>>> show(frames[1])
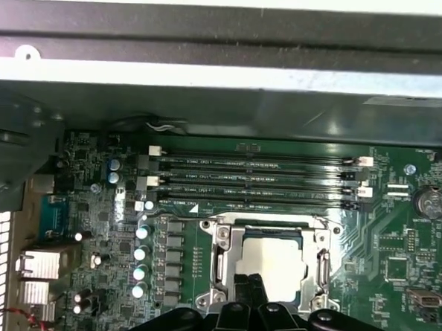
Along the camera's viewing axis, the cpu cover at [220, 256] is 20.4 cm out.
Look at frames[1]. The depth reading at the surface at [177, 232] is 21.1 cm.
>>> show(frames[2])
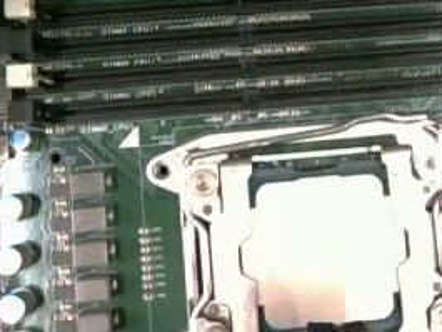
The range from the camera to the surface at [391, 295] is 19.7 cm.
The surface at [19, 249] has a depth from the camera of 20.2 cm.
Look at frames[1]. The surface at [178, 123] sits 19.5 cm from the camera.
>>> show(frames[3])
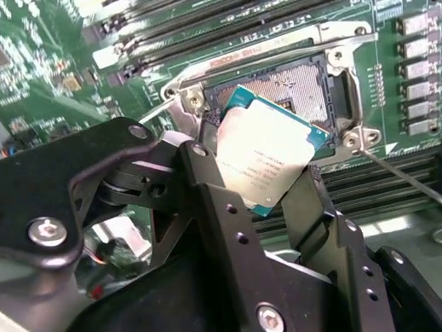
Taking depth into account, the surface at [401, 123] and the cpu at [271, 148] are 8.0 cm apart.
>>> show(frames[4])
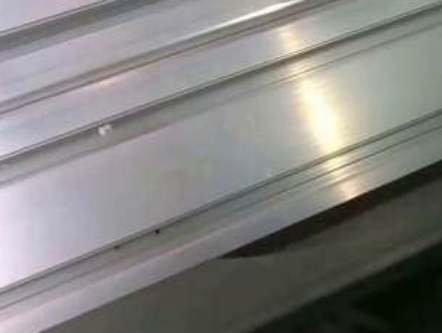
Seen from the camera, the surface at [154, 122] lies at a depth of 20.6 cm.
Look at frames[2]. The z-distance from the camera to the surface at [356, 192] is 19.7 cm.
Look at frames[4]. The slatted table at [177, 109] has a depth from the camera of 20.8 cm.
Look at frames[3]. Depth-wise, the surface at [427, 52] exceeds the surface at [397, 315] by 5.3 cm.
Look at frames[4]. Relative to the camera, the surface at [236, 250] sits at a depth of 20.6 cm.
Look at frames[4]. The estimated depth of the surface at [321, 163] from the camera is 21.0 cm.
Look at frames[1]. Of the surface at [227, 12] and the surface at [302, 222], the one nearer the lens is the surface at [227, 12].
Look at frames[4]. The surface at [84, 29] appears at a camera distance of 20.7 cm.
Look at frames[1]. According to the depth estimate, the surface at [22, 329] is 19.1 cm from the camera.
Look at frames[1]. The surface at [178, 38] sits 6.6 cm from the camera.
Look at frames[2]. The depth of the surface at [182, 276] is 20.7 cm.
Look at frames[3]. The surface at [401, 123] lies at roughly 17.4 cm from the camera.
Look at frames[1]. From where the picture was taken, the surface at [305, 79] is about 6.7 cm away.
